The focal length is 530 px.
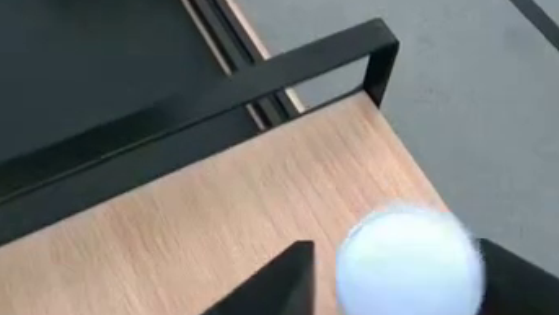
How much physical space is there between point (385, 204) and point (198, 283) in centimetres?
6.1

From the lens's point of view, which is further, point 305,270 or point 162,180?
point 162,180

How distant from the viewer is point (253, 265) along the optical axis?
0.508 ft

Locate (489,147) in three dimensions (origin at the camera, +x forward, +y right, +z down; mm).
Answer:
(1349, 559, -26)

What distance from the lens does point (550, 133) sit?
4.504 ft

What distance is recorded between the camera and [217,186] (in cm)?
16.7

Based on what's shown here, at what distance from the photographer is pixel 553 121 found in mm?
1391

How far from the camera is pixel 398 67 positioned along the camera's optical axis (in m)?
1.477

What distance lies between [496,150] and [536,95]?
0.242 metres

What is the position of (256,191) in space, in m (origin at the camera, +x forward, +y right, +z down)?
(0.166, -0.007, 0.011)

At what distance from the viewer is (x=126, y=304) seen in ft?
0.490

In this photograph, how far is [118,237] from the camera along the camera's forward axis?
0.158 metres

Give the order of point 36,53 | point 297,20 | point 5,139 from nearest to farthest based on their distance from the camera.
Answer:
1. point 5,139
2. point 36,53
3. point 297,20

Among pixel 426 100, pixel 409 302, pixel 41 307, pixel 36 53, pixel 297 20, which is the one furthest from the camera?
pixel 297 20

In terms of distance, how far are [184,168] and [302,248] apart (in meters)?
0.078

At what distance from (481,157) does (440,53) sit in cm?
35.5

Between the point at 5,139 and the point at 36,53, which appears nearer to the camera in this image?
the point at 5,139

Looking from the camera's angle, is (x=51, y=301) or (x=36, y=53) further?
(x=36, y=53)

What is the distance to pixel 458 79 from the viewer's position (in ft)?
4.792

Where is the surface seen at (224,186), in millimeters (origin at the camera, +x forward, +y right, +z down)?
(167, -17, 9)

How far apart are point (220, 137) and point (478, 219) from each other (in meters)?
1.053

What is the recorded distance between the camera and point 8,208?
0.324 meters
